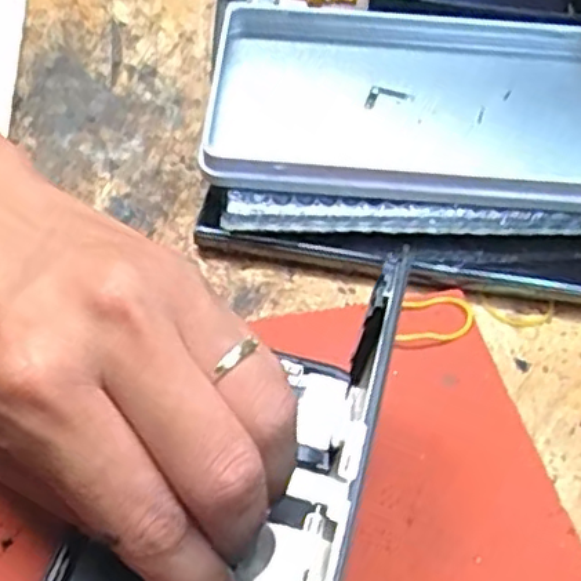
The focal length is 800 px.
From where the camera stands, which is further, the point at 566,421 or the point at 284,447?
the point at 566,421

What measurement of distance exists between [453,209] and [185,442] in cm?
16.2

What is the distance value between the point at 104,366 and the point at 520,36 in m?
0.261

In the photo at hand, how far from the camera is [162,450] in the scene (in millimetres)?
188

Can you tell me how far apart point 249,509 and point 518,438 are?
11.3cm

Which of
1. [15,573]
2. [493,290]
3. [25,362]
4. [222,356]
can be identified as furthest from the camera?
[493,290]

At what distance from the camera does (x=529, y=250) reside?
318 millimetres

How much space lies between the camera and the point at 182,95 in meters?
0.382

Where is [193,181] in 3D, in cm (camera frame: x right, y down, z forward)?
(-4.2, -4.7, 34.5)

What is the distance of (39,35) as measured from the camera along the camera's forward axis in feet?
1.328

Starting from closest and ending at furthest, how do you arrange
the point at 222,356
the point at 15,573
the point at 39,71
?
the point at 222,356
the point at 15,573
the point at 39,71

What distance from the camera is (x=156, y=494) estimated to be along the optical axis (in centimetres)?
18.9

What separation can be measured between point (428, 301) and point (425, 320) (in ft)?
0.036

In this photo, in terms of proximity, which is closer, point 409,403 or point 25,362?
point 25,362

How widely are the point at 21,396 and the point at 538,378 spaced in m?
0.188

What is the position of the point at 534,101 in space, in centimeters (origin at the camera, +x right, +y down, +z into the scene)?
(11.3, -8.7, 37.0)

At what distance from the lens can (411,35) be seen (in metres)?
0.361

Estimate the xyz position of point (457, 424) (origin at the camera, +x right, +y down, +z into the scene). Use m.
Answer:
(0.056, 0.045, 0.268)

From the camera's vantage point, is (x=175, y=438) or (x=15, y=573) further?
(x=15, y=573)

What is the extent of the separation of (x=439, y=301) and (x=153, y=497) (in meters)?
0.152

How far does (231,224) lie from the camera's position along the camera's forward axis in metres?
0.308

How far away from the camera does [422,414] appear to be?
26.8cm

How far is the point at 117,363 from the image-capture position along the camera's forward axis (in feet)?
0.609
